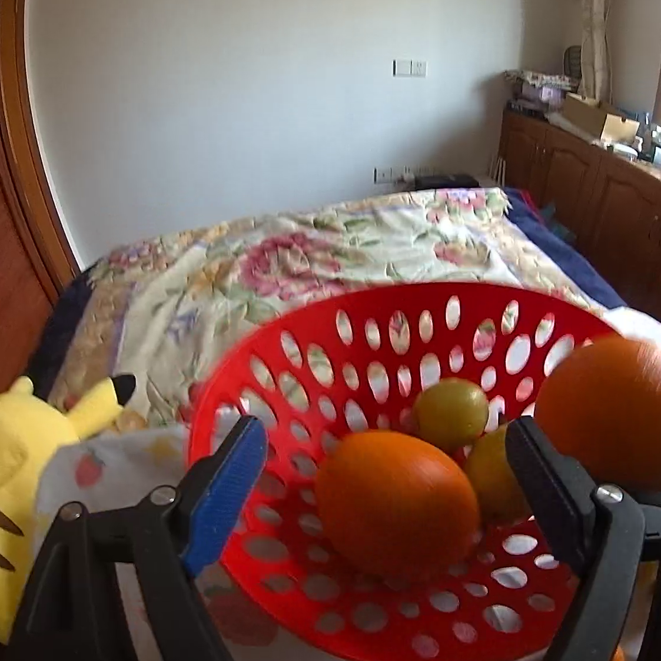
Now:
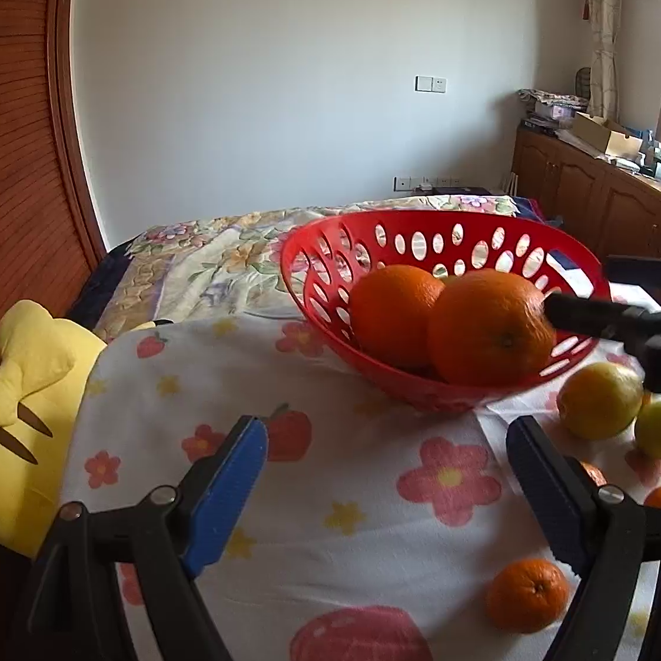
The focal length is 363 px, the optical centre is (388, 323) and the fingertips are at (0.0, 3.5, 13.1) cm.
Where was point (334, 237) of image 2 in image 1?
[277, 352]
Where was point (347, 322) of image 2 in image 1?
[308, 478]
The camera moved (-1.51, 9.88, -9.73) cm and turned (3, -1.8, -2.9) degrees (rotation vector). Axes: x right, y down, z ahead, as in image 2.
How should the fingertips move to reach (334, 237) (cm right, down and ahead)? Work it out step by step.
Match in image 1: (277, 352)
Lens distortion: small
With the camera's turn undone = (277, 352) rotated by (-3, 1.8, 2.9) degrees = (287, 366)
Disparity in y = 366 - 237 = 129 px
Pixels from centre = 366 - 323 = 43 px
Depth = (focal length * move down - pixels from centre * move ahead) / disparity = (363 * 9.88 - 43 * (-9.73)) / 129 = (3586.44 - (-418.39)) / 129 = 4004.83 / 129 = 31.0 cm
Right of the camera: about -4.7 cm
Down from the camera: about -7.6 cm
From the fingertips = (right, down, depth) - fingertips = (-4.7, -7.6, 31.0) - (0.0, 3.5, 13.1) = (-4.7, -11.1, 17.9) cm
Between the fingers? no
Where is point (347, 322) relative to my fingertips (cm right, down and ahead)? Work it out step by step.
Match in image 1: (308, 478)
Lens distortion: large, but it mostly cancels out here
With the camera's turn undone = (308, 478) rotated by (-3, 1.8, 2.9) degrees = (310, 496)
Disparity in y = 496 - 322 = 174 px
Pixels from centre = 496 - 323 = 173 px
Depth = (focal length * move down - pixels from centre * move ahead) / disparity = (363 * 9.88 - 173 * (-9.73)) / 174 = (3586.44 - (-1683.29)) / 174 = 5269.73 / 174 = 30.3 cm
Right of the camera = (x - centre x) * depth / focal length = (347 - 388) * 30.3 / 363 = -3.4 cm
Down from the camera = (y - centre y) * depth / focal length = (322 - 323) * 30.3 / 363 = -0.1 cm
From the fingertips = (right, down, depth) - fingertips = (-3.4, -0.1, 30.3) - (0.0, 3.5, 13.1) = (-3.4, -3.6, 17.2) cm
Between the fingers? no
